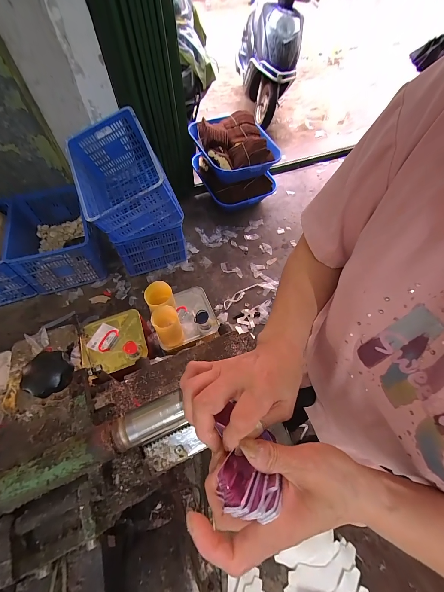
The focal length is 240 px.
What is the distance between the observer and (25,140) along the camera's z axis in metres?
1.325

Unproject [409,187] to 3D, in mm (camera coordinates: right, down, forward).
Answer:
(147, -85, 191)

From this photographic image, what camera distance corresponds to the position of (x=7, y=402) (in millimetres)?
761

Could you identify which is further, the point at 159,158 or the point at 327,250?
the point at 159,158

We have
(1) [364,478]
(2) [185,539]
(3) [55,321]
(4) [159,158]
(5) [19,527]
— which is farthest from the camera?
(4) [159,158]

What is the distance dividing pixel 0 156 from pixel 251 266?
1545 mm

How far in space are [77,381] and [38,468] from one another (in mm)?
83

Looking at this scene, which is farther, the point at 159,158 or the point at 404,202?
the point at 159,158

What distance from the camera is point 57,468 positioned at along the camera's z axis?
23.7cm

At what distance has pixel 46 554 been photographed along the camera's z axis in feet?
0.757

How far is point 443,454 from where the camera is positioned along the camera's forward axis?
17.4 centimetres

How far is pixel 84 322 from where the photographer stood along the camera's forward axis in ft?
4.446

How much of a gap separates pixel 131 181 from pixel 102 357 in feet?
3.784

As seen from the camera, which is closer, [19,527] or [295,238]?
[19,527]

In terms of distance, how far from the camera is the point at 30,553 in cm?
23.1

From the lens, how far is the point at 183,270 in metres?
1.582

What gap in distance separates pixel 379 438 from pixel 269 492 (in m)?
0.145

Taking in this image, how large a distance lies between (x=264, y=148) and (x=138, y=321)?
146.8cm

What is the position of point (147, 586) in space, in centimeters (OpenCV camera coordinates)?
(-7.9, 31.1, 26.0)

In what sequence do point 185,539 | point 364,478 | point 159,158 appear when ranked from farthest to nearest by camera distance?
point 159,158, point 185,539, point 364,478

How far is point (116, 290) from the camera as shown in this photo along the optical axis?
1505 mm

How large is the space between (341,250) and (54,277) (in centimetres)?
159.0

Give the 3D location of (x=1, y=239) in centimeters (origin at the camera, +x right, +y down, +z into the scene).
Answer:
(-127.3, -32.3, 140.2)
